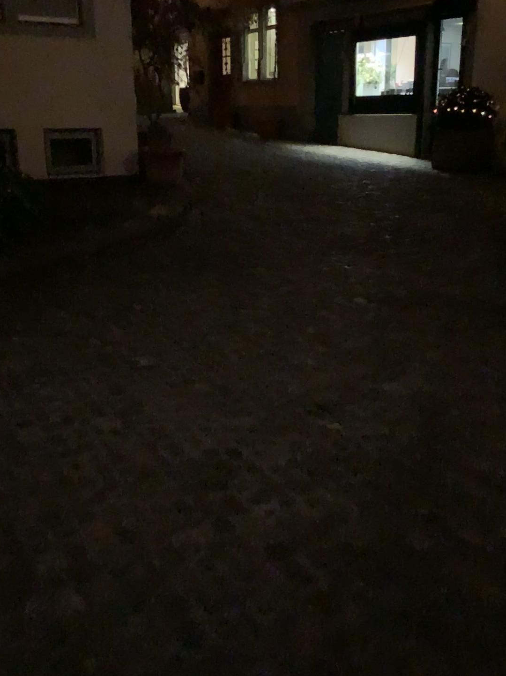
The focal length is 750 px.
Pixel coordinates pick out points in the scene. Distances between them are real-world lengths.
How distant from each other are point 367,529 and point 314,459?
48 centimetres

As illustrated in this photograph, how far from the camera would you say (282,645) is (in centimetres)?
190

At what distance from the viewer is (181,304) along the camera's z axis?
4.79 metres

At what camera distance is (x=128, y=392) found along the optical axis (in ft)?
11.2

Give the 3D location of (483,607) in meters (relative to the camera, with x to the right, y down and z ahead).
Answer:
(0.63, 0.74, 2.07)

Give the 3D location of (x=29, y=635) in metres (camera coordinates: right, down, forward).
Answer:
(-0.57, 0.76, 1.91)

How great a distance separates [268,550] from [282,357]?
1.69m

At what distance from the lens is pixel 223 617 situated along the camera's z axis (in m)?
2.00

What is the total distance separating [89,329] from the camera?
4.27 meters

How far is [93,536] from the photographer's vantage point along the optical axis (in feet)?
7.68

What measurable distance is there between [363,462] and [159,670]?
1256 mm

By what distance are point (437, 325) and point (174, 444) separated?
2.11m

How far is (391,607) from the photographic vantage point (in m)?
2.06

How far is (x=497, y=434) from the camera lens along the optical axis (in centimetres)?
309

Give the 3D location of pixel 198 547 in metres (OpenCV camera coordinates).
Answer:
(-0.17, 0.65, 2.30)

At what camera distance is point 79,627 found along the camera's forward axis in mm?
1948
